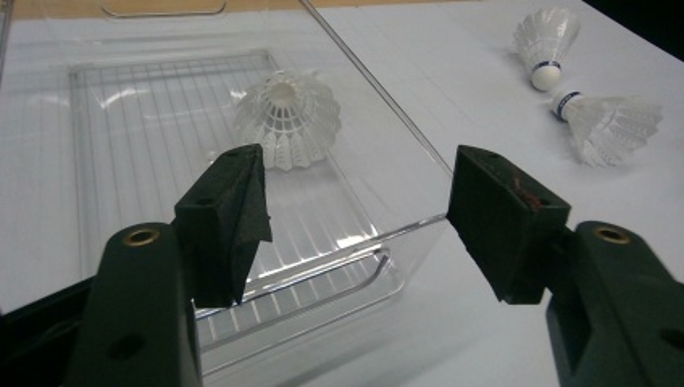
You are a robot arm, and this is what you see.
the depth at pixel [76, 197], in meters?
0.193 meters

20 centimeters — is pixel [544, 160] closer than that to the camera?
no

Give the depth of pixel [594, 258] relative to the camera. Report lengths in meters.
0.066 meters

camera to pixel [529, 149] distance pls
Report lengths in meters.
0.297 meters

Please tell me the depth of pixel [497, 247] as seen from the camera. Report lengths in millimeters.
87 millimeters

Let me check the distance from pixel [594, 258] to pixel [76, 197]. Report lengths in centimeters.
23.4 centimeters

